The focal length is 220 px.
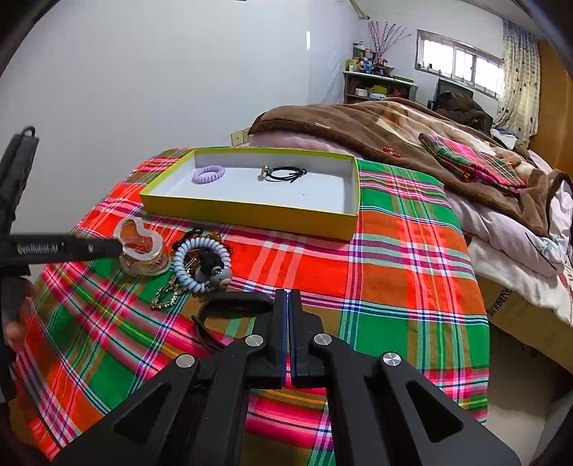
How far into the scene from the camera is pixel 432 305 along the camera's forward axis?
0.16m

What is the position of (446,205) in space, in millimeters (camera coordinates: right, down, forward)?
(247, -54, 267)

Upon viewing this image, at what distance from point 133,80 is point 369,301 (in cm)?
108.5

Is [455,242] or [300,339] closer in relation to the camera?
[300,339]

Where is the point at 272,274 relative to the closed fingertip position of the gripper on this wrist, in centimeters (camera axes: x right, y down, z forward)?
(-1.2, -0.7, 6.4)

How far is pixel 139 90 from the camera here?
24.43 inches

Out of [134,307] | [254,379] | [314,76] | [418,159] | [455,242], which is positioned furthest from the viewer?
[314,76]

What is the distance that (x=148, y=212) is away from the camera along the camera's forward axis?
0.27m

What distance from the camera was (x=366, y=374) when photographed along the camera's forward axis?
62mm

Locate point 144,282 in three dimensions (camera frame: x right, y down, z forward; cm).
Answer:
(-14.1, 4.2, 18.8)

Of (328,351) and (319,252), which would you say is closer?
(328,351)

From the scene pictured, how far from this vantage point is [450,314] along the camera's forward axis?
147mm

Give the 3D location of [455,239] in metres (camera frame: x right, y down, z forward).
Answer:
(0.211, -0.001, 0.213)

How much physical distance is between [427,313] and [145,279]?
0.877 ft

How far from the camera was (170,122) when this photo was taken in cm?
83.2

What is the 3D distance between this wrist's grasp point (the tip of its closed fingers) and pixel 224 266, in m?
0.07

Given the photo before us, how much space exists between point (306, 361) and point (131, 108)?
41.68 inches

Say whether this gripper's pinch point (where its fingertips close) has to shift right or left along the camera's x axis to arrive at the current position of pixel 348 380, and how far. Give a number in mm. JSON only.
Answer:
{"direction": "right", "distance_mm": 18}

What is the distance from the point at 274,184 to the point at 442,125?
1028 millimetres

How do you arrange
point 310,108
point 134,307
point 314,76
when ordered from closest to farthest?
point 134,307 < point 310,108 < point 314,76

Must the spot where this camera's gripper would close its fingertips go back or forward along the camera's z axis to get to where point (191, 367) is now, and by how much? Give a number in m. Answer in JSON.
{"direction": "back", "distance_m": 0.069}

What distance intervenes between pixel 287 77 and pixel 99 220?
1529 millimetres

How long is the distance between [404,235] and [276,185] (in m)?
0.18

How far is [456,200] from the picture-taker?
1.215ft

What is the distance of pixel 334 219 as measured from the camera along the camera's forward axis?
0.20 metres

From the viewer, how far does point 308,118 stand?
50.6cm

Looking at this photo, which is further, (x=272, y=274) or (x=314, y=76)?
(x=314, y=76)
